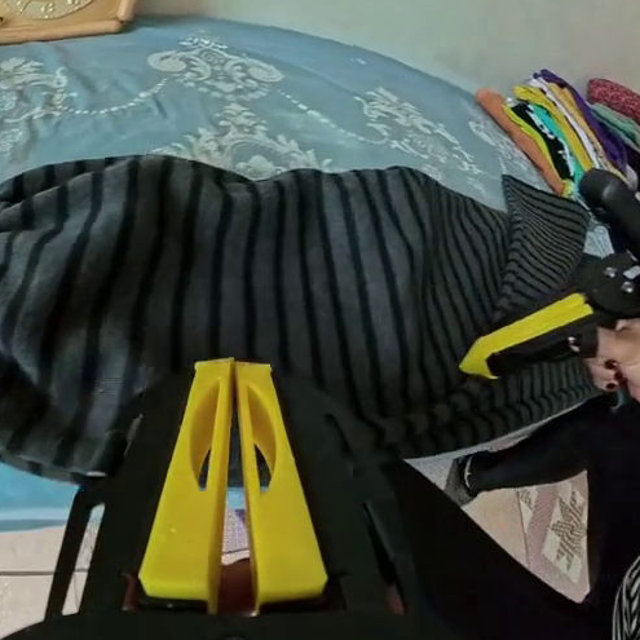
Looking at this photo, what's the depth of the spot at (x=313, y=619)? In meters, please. The depth is 0.046m.
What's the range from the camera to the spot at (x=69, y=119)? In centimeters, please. 38.0cm.
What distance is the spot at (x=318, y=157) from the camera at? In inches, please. The depth is 20.1in.
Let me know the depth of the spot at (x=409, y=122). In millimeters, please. The depth is 720mm.
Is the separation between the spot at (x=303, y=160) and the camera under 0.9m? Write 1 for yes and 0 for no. 1
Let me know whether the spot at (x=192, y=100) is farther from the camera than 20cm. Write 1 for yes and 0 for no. 1
